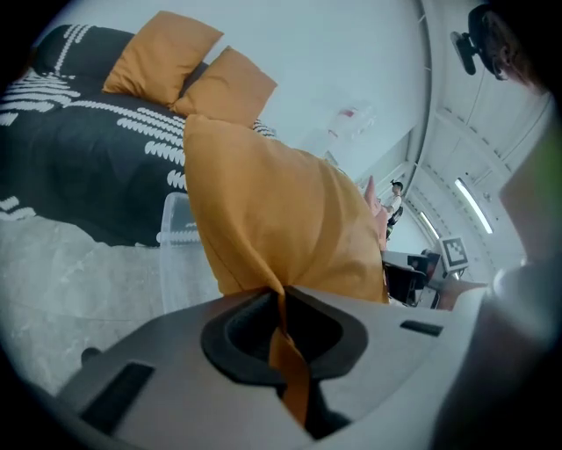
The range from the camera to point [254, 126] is 59.5 centimetres.
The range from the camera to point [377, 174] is 250.8 centimetres.
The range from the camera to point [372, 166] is 218.0 centimetres.
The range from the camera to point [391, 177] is 280.6 centimetres.
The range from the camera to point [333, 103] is 85.9 centimetres.
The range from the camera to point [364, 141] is 134.7 centimetres.
